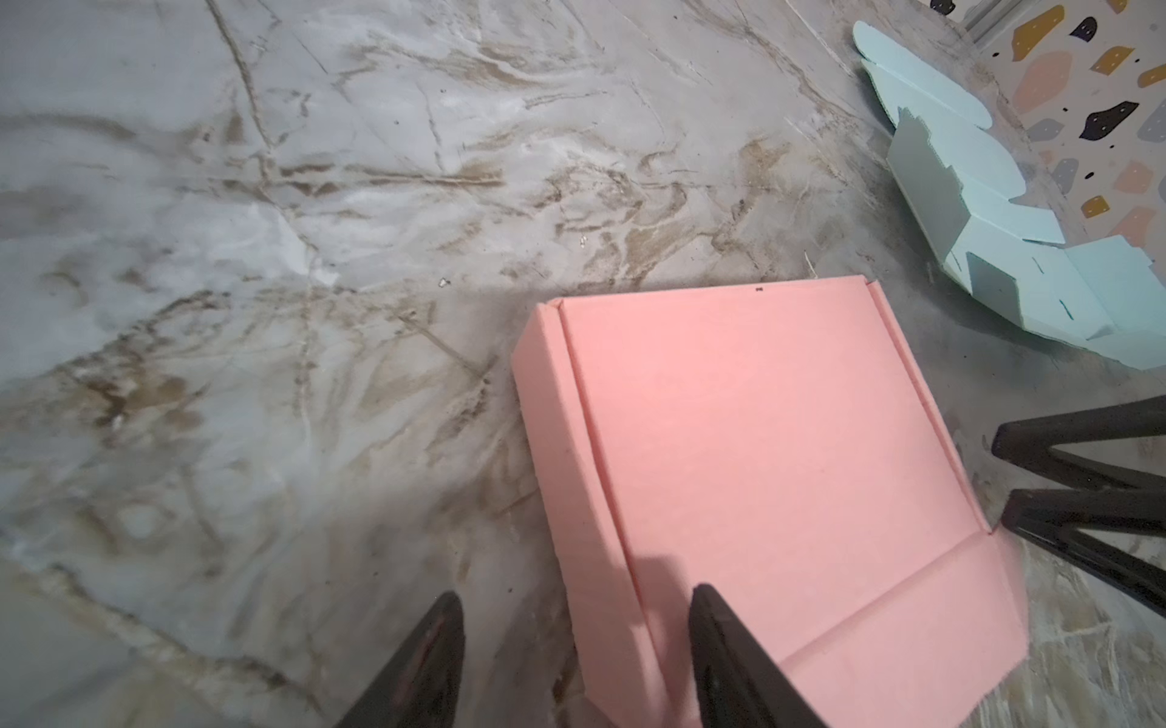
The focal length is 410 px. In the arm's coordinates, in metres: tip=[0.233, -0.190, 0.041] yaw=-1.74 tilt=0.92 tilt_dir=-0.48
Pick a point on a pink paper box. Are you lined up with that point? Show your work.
Pink paper box: at (747, 458)
Going straight down, the gripper lands at: (529, 607)
Offset right in the image ≈ 0.052 m
Offset up in the image ≈ 0.036 m
Image right, in the arm's axes = (cos(yaw), sin(yaw)) = (cos(-1.74), sin(-1.74)) = (-0.168, -0.986)
Image up, in the arm's axes = (-sin(yaw), cos(yaw)) = (0.986, -0.168)
Move = offset right · image right + offset up · image up = 0.052 · (-0.168, -0.986) + 0.036 · (0.986, -0.168) = (0.027, -0.057) m
Goal = tip + move = (0.233, -0.190) + (0.027, -0.057) = (0.260, -0.247) m
Length of the move = √(0.027² + (-0.057)²) = 0.063 m
Lined up (within 0.02 m)? 0.063 ≥ 0.02, so no
